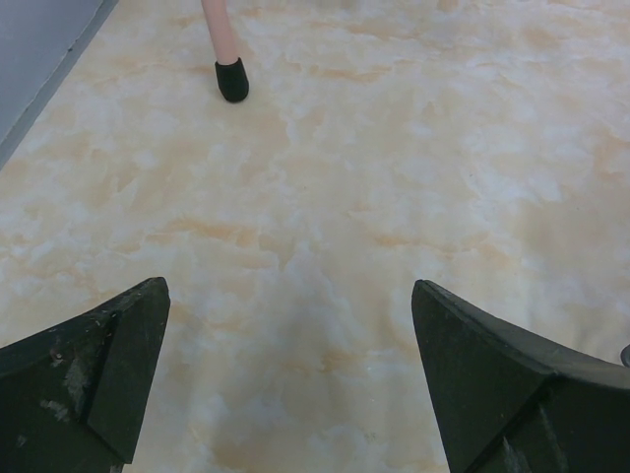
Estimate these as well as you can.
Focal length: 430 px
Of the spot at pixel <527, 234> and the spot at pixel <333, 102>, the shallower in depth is the spot at pixel <527, 234>.
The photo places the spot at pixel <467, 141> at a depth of 27.3 centimetres.
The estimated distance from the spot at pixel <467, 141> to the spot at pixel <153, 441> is 24.2 centimetres.
